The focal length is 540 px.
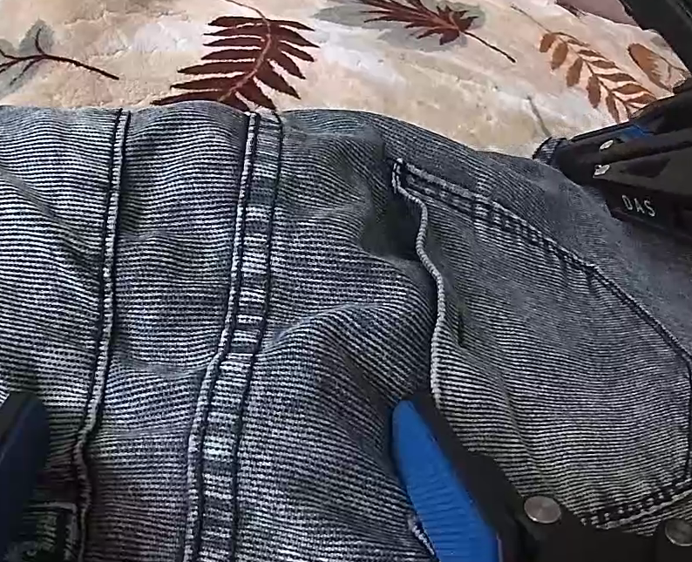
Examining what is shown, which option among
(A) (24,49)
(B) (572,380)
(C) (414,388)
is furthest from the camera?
(A) (24,49)

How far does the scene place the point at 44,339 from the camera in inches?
4.14

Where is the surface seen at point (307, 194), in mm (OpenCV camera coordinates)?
(-10, -22, 137)

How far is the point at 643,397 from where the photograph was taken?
158 mm

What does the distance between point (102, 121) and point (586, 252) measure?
0.556 ft

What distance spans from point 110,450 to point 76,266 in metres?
0.046

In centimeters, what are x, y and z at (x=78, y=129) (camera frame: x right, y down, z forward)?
(-7.5, -4.4, 13.4)

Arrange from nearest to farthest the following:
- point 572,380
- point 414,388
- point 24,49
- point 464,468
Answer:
point 464,468, point 414,388, point 572,380, point 24,49

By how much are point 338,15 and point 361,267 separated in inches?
10.08

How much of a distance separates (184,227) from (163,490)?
6.3 centimetres

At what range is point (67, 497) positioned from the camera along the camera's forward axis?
0.295 feet

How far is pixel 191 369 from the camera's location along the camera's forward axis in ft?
0.353

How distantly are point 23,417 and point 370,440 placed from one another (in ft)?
0.227

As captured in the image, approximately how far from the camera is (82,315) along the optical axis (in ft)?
0.361

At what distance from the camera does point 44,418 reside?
9.3 centimetres

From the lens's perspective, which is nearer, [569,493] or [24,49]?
[569,493]

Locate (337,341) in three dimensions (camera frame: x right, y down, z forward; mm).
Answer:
(-2, 13, 114)

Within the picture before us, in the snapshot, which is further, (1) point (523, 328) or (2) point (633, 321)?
(2) point (633, 321)

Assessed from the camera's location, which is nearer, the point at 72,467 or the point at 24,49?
the point at 72,467

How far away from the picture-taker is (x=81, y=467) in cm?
9.4

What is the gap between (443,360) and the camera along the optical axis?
124 mm

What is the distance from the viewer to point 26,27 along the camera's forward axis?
0.210 metres

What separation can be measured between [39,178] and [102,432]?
0.072m
